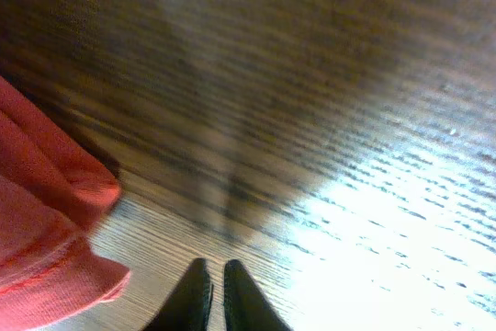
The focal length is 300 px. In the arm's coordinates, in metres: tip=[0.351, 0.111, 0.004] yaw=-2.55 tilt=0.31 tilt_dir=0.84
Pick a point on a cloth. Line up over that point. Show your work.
Cloth: at (20, 192)
Where the gripper would land: (226, 244)
Offset right in the image ~ -0.063 m
Offset up in the image ~ 0.023 m
Image right, in the arm's axes = (cos(yaw), sin(yaw)) = (cos(-2.55), sin(-2.55)) = (-0.830, -0.558)
Image up, in the arm's axes = (-sin(yaw), cos(yaw)) = (0.558, -0.830)
Move = offset right * image right + offset up * image up = -0.063 * (-0.830, -0.558) + 0.023 * (0.558, -0.830) = (0.065, 0.016) m
Goal = tip + move = (0.351, 0.111) + (0.065, 0.016) = (0.416, 0.127) m
Length of the move = sqrt(0.065**2 + 0.016**2) = 0.067 m
Lined up before moving (within 0.02 m)? 0.067 >= 0.02, so no
